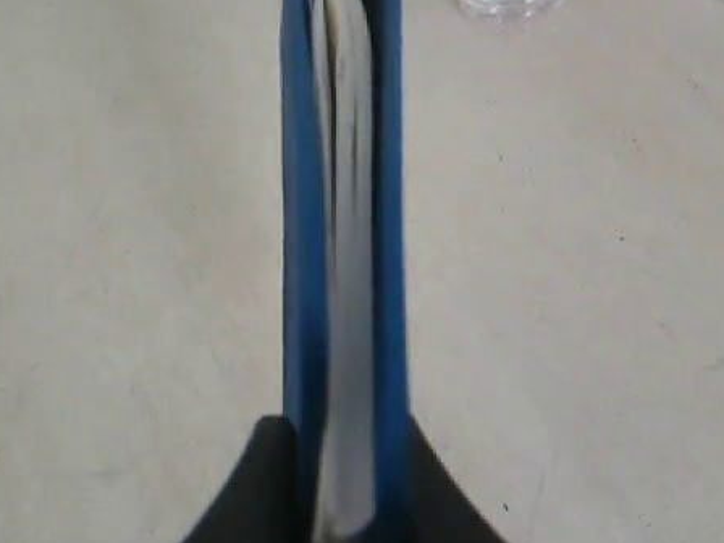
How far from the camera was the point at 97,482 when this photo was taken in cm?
39.0

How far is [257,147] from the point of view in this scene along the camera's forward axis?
1.631ft

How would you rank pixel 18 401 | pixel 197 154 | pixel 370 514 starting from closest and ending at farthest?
pixel 370 514, pixel 18 401, pixel 197 154

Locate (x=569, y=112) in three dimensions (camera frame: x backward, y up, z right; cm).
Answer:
(-46.0, 9.1, 11.9)

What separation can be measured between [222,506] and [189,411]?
32.3 cm

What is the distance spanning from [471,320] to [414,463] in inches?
11.86

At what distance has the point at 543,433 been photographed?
1.179 feet

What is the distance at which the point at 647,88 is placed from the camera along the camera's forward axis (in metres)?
0.457

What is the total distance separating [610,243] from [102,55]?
15.39 inches

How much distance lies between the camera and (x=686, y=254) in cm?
39.4

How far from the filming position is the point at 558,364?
376 millimetres

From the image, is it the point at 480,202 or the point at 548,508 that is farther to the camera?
the point at 480,202

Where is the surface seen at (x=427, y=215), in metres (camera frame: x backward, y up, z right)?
(-0.440, 0.031, 0.036)

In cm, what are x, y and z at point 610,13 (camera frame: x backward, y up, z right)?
(-49.7, 15.9, 15.3)

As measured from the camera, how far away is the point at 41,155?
1.757 feet

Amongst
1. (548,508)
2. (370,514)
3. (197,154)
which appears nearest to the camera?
(370,514)

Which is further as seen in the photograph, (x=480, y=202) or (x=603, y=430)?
(x=480, y=202)

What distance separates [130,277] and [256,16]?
22.6 centimetres

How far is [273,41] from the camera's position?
55.2 centimetres

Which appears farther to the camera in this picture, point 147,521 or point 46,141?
point 46,141

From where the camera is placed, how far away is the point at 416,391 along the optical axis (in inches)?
15.05

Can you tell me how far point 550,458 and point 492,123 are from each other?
8.00 inches

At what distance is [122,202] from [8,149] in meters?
0.115
